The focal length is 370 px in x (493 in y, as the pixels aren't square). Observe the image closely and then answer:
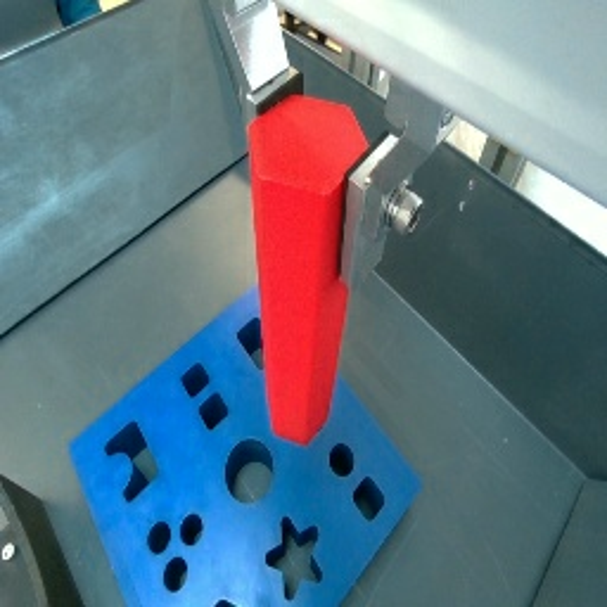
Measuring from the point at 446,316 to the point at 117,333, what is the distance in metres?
0.39

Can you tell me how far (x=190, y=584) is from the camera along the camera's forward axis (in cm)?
28.5

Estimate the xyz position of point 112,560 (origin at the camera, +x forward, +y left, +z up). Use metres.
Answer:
(0.292, 0.147, -0.154)

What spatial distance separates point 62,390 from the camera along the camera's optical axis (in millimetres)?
411

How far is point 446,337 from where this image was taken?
1.444ft

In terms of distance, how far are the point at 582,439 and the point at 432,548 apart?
0.559ft

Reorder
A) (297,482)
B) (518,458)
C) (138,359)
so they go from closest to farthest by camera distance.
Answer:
(297,482) → (518,458) → (138,359)

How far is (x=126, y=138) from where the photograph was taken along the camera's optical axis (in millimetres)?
498

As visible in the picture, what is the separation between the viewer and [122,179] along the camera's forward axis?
0.50 m

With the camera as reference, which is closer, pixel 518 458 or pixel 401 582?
pixel 401 582

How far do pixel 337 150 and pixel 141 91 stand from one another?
18.70 inches

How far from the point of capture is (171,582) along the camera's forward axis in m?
0.30

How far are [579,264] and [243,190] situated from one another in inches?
16.37

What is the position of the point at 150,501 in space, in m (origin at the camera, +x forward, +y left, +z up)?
(0.312, 0.124, -0.126)

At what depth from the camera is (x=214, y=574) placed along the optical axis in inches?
11.37

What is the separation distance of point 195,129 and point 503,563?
0.55 metres

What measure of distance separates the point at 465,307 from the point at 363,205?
0.34 metres

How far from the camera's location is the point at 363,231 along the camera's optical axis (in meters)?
0.12

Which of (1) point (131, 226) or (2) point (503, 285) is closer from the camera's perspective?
(2) point (503, 285)

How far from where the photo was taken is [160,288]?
1.557ft

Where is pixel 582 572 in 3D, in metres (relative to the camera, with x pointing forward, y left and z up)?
(0.299, -0.232, -0.165)

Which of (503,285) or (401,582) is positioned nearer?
(401,582)

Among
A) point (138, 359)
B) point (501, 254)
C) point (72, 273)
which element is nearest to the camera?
point (501, 254)
